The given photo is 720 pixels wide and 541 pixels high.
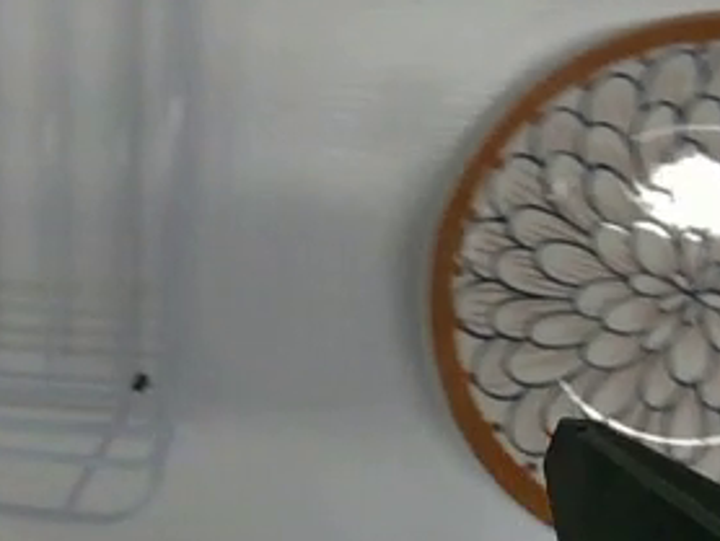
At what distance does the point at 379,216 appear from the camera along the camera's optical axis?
16.22 inches

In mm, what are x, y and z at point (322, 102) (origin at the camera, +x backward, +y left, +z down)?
(-407, 16, -67)

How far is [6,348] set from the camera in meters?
0.426

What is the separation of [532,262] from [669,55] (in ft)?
0.305

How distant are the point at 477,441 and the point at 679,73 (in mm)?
159

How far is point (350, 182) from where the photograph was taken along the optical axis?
1.348 feet

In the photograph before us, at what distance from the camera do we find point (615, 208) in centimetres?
40.8

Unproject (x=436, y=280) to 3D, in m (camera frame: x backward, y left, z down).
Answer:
(-0.396, -0.028, 0.004)

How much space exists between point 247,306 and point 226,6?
0.397 feet

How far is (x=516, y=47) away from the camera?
1.319ft

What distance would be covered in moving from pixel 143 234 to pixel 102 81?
0.212 ft

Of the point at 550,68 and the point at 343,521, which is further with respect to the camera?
the point at 343,521

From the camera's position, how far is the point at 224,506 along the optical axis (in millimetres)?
430

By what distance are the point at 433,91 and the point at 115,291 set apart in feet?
0.503

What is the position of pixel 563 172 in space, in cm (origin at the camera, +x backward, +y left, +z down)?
(-40.5, -7.8, -3.8)

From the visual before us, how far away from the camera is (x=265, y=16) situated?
0.404 m

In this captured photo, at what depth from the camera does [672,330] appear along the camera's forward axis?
0.413 meters

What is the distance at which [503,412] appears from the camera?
1.322 feet

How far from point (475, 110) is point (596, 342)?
0.104 m

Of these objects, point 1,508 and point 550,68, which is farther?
point 1,508
